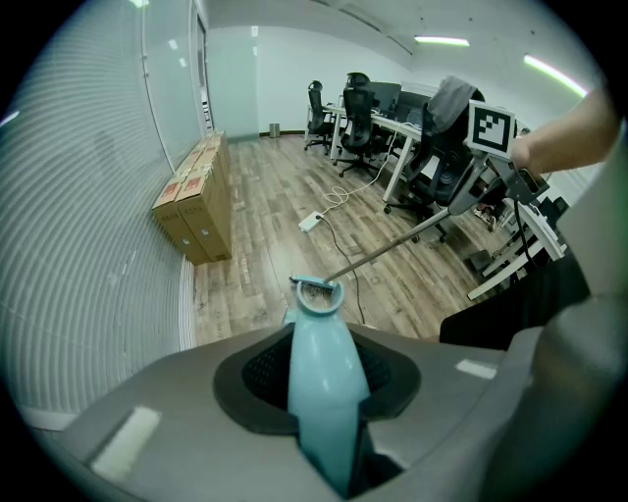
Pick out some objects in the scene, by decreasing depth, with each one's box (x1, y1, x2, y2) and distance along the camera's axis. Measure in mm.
gray trash can: [269, 124, 280, 138], 2753 mm
white power strip: [298, 212, 322, 232], 1096 mm
white desk: [304, 106, 421, 202], 905 mm
cardboard box: [176, 163, 232, 261], 536 mm

